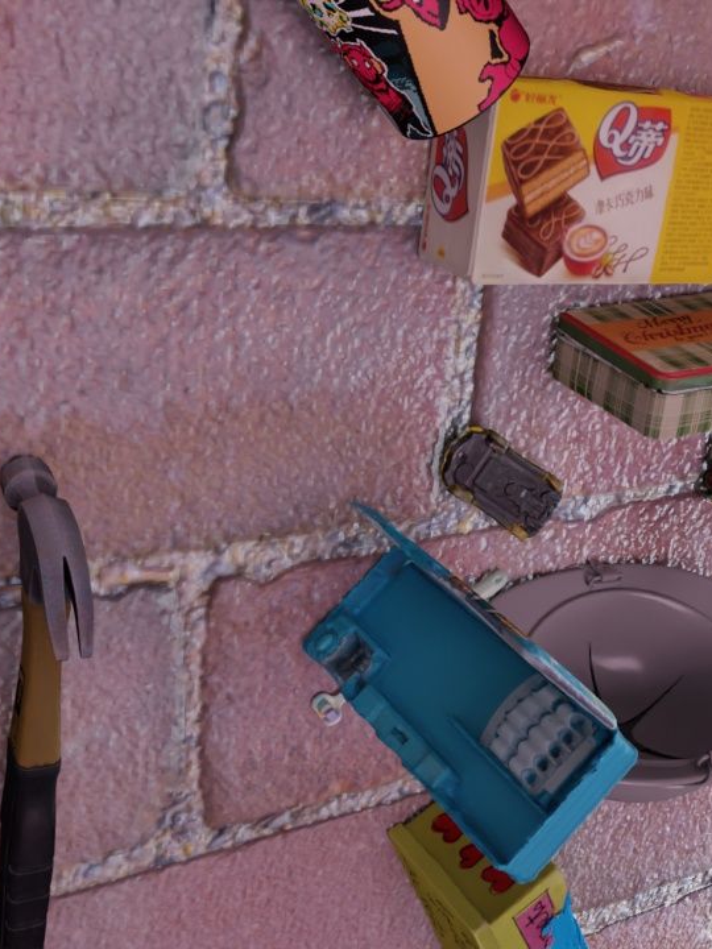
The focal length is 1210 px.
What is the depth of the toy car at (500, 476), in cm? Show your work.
Endpoints: (445, 445), (552, 516)
True span ≈ 8.2 cm
Span in pixels = √((552 - 445)² + (516 - 445)²) = 128 px
Depth = focal length · true span / span in pixels = 1210 · 8.2 / 128 = 77.5 cm
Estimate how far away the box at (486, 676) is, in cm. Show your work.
Endpoints: (354, 505), (635, 762)
True span ≈ 20.6 cm
Span in pixels = √((635 - 354)² + (762 - 505)²) = 381 px
Depth = focal length · true span / span in pixels = 1210 · 20.6 / 381 = 65.4 cm
